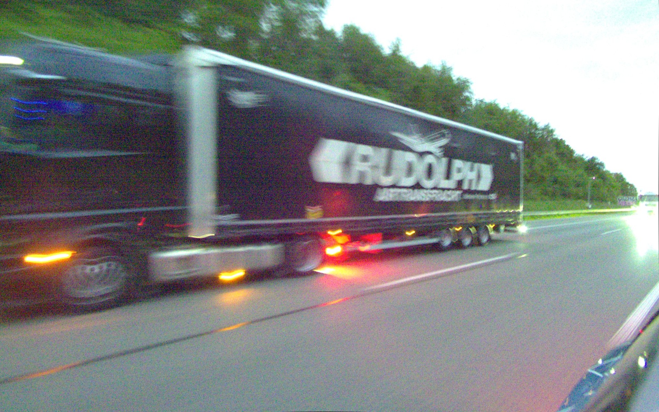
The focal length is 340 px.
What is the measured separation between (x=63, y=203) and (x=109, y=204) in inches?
20.1

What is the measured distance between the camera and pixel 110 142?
5386mm

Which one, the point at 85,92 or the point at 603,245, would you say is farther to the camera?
the point at 603,245

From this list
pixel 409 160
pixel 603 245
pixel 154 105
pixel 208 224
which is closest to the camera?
pixel 154 105

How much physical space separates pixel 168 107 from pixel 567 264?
9454mm

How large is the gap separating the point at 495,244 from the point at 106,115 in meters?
12.4

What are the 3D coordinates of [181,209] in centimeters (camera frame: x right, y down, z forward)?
(-227, 11, 540)

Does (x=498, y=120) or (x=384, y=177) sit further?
(x=498, y=120)

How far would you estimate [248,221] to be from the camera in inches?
240

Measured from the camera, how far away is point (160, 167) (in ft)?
17.1

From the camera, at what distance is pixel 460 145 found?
1100 cm

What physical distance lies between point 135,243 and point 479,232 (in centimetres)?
1106

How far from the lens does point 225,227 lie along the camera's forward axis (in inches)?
244

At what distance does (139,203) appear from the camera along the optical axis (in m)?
5.05

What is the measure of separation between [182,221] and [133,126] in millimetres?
1579

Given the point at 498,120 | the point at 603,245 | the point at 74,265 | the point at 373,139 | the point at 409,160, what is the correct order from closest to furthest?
the point at 74,265, the point at 373,139, the point at 409,160, the point at 603,245, the point at 498,120

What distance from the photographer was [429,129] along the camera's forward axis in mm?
9739

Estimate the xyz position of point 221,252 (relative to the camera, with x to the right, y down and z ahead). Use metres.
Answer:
(-1.78, 0.84, 5.88)

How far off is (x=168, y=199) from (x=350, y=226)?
391 cm

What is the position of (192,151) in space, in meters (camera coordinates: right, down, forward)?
(-2.18, -0.79, 5.61)

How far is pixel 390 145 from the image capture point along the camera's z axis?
8.63 metres

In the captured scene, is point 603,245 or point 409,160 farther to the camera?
point 603,245

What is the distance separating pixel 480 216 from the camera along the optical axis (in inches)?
468
